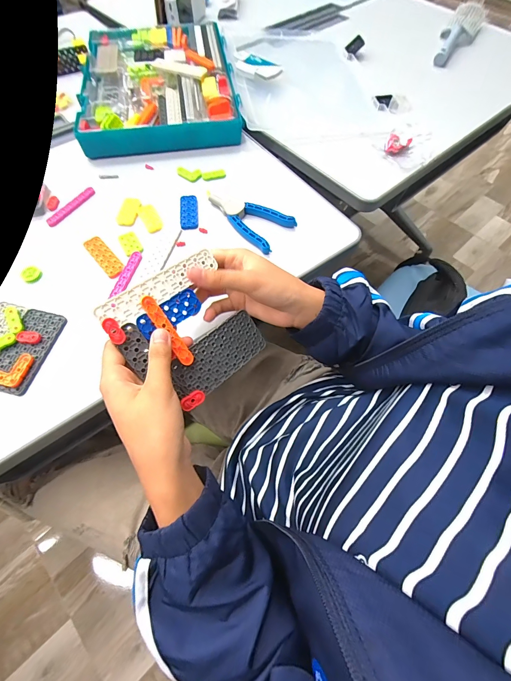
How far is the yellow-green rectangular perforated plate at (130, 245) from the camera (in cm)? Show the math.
Edges: (129, 231), (140, 253)
Real size across the view ≈ 3.3 cm
Size in pixels = √((140 - 129)² + (253 - 231)²) = 25 px
Focal length ≈ 310 px
Depth = focal length · real size / size in pixels = 310 · 3.3 / 25 = 40.9 cm
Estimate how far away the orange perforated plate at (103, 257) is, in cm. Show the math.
Edges: (88, 239), (119, 274)
Real size across the view ≈ 6.2 cm
Size in pixels = √((119 - 88)² + (274 - 239)²) = 47 px
Depth = focal length · real size / size in pixels = 310 · 6.2 / 47 = 40.9 cm
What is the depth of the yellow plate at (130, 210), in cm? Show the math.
Edges: (133, 198), (123, 226)
Real size across the view ≈ 4.3 cm
Size in pixels = √((133 - 123)² + (226 - 198)²) = 30 px
Depth = focal length · real size / size in pixels = 310 · 4.3 / 30 = 44.4 cm
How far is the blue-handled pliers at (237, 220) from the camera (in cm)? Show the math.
Edges: (208, 196), (269, 245)
Real size across the view ≈ 11.2 cm
Size in pixels = √((269 - 208)² + (245 - 196)²) = 78 px
Depth = focal length · real size / size in pixels = 310 · 11.2 / 78 = 44.5 cm
